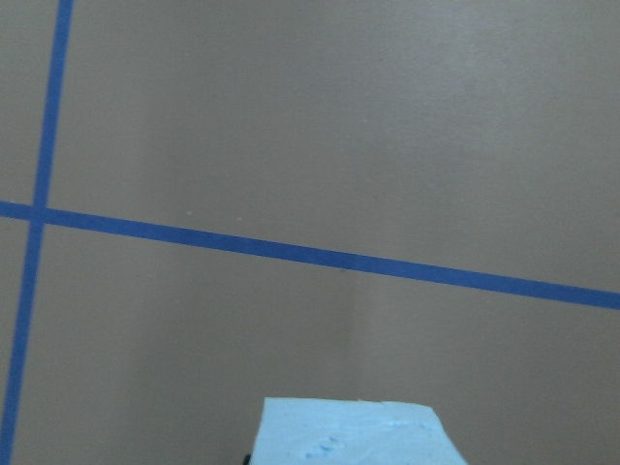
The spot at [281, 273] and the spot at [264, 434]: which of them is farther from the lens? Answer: The more distant is the spot at [281, 273].
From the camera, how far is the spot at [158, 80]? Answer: Around 292 millimetres.
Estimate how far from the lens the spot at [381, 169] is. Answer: I'd say 282 millimetres.
